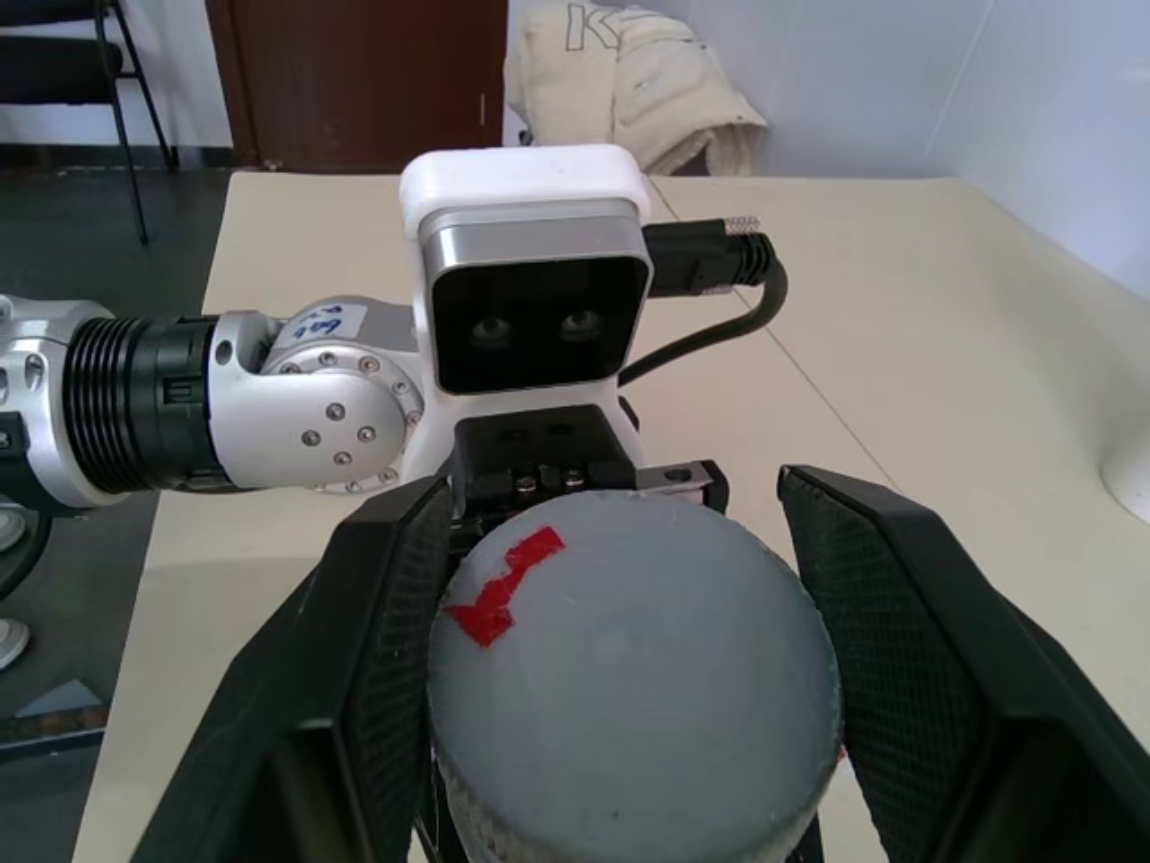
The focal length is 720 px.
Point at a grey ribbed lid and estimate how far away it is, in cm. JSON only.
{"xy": [649, 718], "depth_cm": 7.2}
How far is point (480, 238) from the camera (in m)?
0.13
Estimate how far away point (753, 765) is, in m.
0.07
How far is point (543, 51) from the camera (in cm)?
118.8
